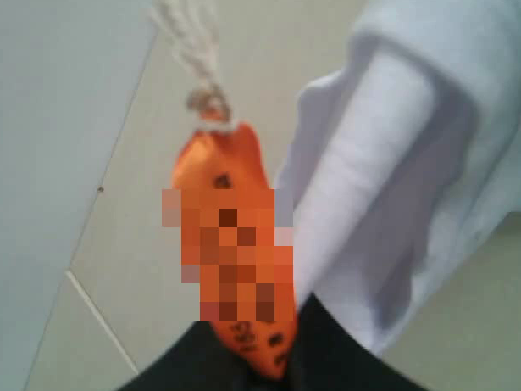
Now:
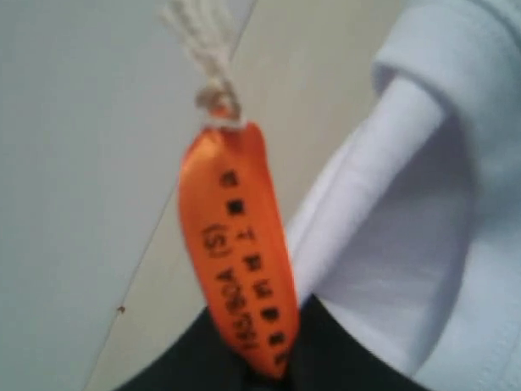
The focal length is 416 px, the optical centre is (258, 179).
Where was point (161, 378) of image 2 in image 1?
on the gripper
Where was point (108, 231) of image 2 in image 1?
[85, 123]
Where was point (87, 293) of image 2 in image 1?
[73, 176]
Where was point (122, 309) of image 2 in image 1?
[101, 189]
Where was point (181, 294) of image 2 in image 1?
[151, 164]
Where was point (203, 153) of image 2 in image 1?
moved
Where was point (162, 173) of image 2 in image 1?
[125, 72]
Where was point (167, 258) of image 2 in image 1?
[137, 139]
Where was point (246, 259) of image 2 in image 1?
moved
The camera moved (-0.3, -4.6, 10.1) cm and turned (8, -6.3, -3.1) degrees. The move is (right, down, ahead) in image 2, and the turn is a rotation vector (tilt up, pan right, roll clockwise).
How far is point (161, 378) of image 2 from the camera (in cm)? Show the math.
Match in image 1: it moves with the camera, so can't triangulate
Depth by eye ≈ 6.4 cm
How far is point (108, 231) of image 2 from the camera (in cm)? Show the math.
Match in image 1: (85, 123)
Lens distortion: small
Without the rotation = (85, 123) rotated by (-8, 6.3, 3.1) degrees = (140, 175)
Parallax in y = 175 − 231 = -56 px
Pixels from centre = 175 − 179 = -4 px
Depth = (focal length × move down − pixels from centre × move ahead) / parallax = (416 × (-4.6) − (-4) × 10.1) / (-56) = (-1913.6 − (-40.4)) / (-56) = -1873.2 / (-56) = 33.5 cm
